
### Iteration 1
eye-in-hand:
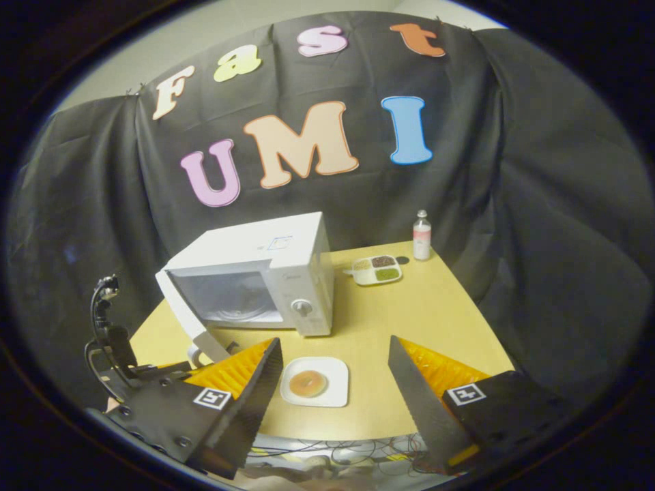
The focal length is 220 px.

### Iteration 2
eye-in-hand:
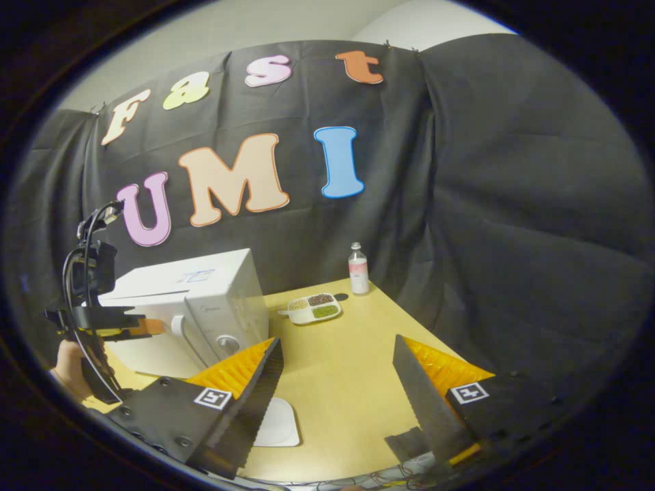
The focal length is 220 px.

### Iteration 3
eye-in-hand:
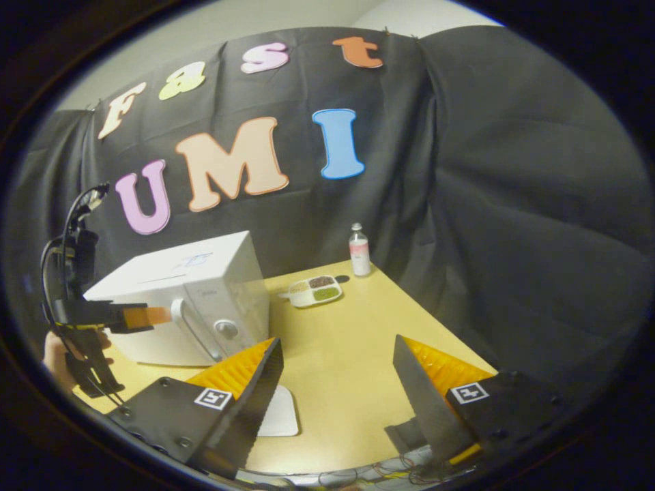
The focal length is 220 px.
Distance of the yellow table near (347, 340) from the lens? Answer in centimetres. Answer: 42.9 cm
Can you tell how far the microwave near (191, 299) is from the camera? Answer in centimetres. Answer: 30.2 cm
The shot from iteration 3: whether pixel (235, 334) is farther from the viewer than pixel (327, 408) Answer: Yes
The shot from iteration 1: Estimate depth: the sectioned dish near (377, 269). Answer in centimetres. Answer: 70.0 cm
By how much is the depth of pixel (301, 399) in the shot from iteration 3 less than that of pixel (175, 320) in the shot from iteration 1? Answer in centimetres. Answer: 32.2 cm
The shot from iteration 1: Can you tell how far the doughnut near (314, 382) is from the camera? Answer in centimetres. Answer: 35.2 cm
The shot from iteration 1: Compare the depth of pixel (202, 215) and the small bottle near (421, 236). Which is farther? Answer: Pixel (202, 215)
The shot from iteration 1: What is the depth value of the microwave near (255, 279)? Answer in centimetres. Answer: 69.2 cm
